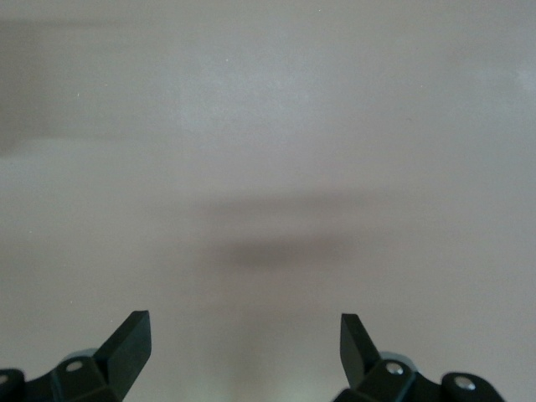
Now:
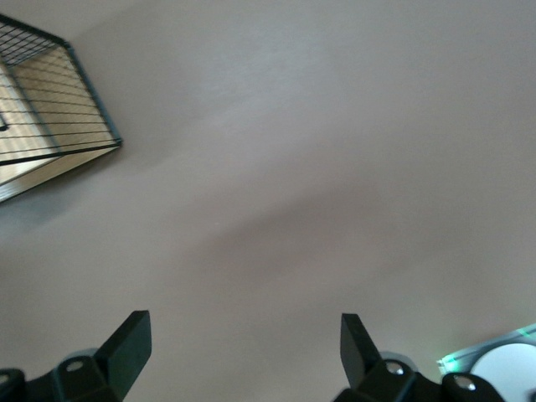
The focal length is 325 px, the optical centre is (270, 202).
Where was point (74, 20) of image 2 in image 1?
out of view
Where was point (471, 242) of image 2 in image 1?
[247, 332]
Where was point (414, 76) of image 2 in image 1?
[237, 178]
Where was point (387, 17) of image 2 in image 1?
[230, 123]
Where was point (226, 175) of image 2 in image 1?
[53, 194]
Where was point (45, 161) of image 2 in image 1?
out of view
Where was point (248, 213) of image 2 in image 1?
[61, 233]
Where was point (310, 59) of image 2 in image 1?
[157, 130]
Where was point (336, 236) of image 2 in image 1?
[132, 283]
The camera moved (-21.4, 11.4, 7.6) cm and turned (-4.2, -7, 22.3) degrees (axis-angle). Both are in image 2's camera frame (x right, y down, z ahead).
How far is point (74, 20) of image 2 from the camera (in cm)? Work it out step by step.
Match in image 1: out of view, so can't triangulate
Depth by eye ≈ 45.1 cm
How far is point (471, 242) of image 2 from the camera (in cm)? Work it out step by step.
Match in image 1: (247, 332)
Lens distortion: small
Without the rotation = (247, 332) rotated by (4.2, 7, -22.3) degrees = (331, 298)
Shift in x = 331 − 471 = -140 px
Pixels from centre = 331 − 270 = 61 px
Depth = (focal length × move right − pixels from centre × move ahead) / shift = (325 × (-21.4) − 61 × 7.6) / (-140) = (-6955 − 463.6) / (-140) = -7418.6 / (-140) = 53.0 cm
